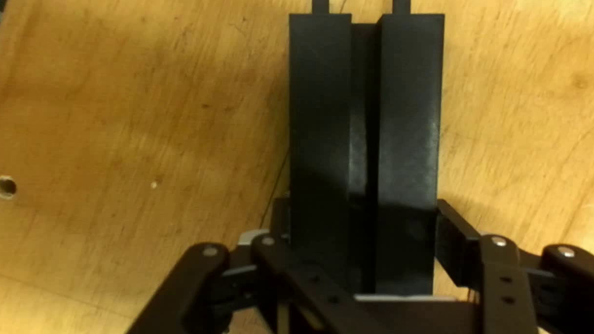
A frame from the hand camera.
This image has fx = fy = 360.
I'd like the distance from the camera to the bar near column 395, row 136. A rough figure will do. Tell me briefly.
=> The distance from the camera to the bar near column 395, row 136 is 15 cm.
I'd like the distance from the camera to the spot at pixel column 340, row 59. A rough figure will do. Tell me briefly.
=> The distance from the camera to the spot at pixel column 340, row 59 is 14 cm.
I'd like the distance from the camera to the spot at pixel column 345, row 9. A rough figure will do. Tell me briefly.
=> The distance from the camera to the spot at pixel column 345, row 9 is 17 cm.
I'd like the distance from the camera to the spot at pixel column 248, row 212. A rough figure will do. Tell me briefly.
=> The distance from the camera to the spot at pixel column 248, row 212 is 17 cm.
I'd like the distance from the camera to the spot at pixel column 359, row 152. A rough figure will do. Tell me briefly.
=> The distance from the camera to the spot at pixel column 359, row 152 is 16 cm.
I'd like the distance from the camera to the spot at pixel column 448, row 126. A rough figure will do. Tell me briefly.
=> The distance from the camera to the spot at pixel column 448, row 126 is 17 cm.
